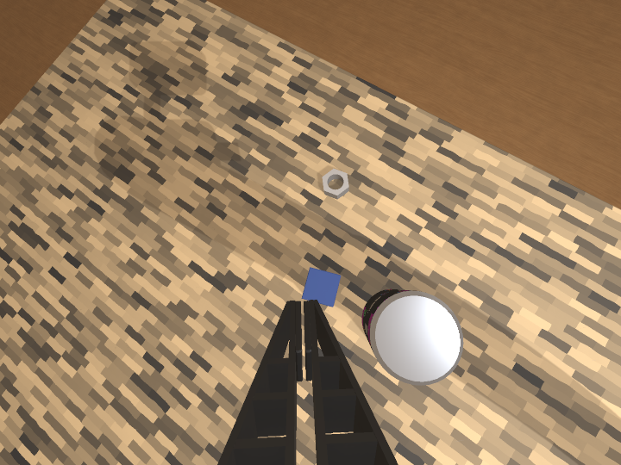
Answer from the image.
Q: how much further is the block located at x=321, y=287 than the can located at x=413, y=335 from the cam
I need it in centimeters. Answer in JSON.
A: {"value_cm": 8.8}
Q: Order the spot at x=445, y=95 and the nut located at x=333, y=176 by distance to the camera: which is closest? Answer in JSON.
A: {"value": "nut located at x=333, y=176"}
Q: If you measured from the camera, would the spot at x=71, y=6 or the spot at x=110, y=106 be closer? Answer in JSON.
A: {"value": "spot at x=110, y=106"}
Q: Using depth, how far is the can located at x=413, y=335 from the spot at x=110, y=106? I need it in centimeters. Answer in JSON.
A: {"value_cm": 53.4}
